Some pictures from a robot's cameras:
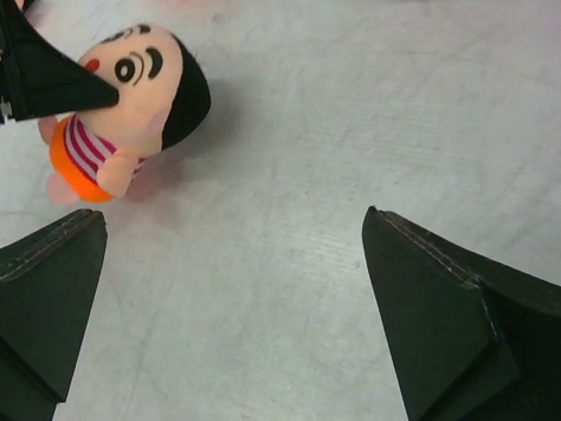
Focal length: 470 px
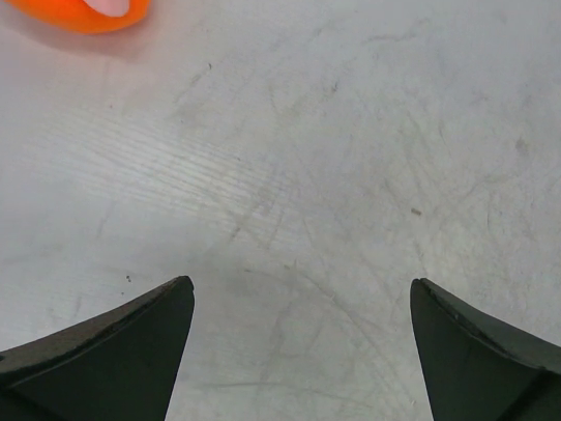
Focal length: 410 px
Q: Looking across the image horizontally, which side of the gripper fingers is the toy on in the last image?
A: left
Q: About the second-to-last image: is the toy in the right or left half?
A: left
